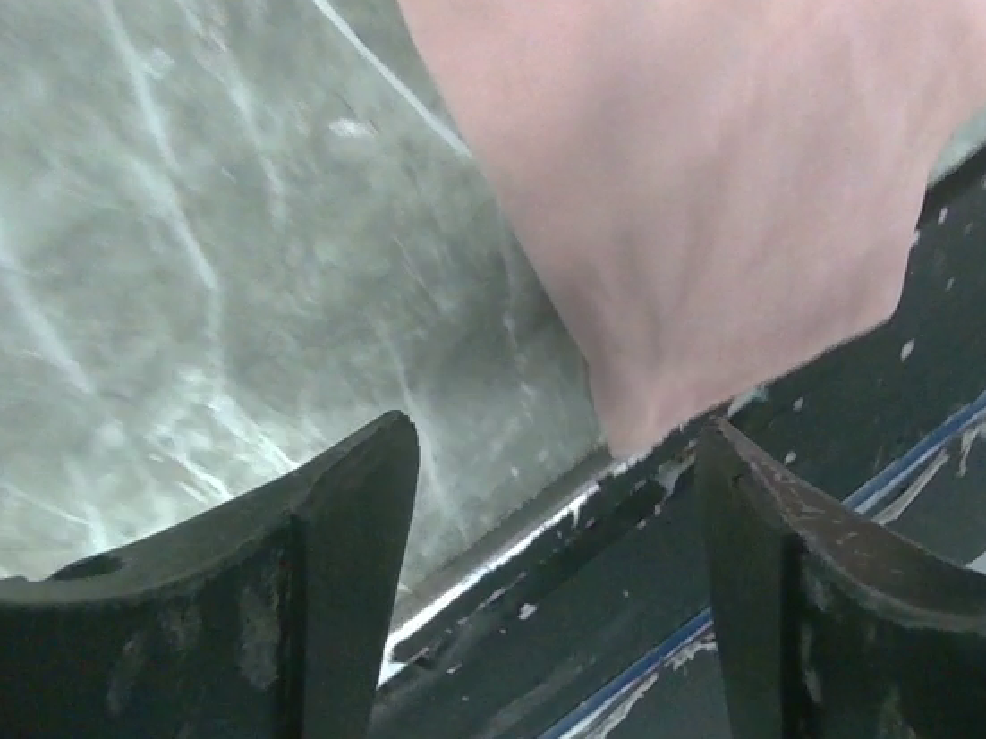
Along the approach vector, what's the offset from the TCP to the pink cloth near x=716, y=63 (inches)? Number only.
2.3
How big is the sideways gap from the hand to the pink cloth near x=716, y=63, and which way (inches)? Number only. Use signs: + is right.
1.2
